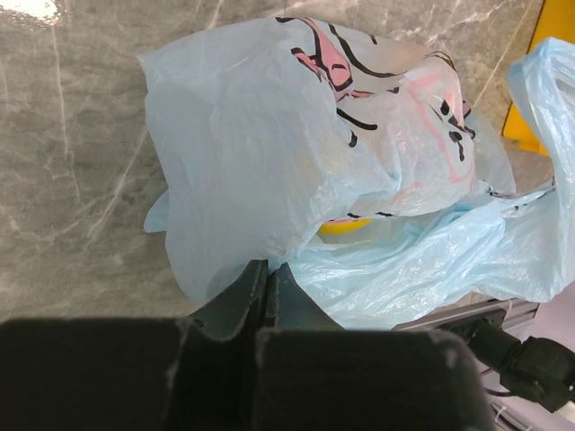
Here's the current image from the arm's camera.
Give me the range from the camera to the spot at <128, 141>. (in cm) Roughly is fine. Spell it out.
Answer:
Twenty-one centimetres
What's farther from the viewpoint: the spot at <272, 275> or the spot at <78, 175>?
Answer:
The spot at <78, 175>
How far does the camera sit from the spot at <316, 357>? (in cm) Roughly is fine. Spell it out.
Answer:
Three centimetres
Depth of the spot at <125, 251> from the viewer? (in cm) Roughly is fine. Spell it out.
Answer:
Twenty-three centimetres
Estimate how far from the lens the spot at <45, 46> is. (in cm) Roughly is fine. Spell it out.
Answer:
Seventeen centimetres
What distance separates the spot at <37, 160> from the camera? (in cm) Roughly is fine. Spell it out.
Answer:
Eighteen centimetres
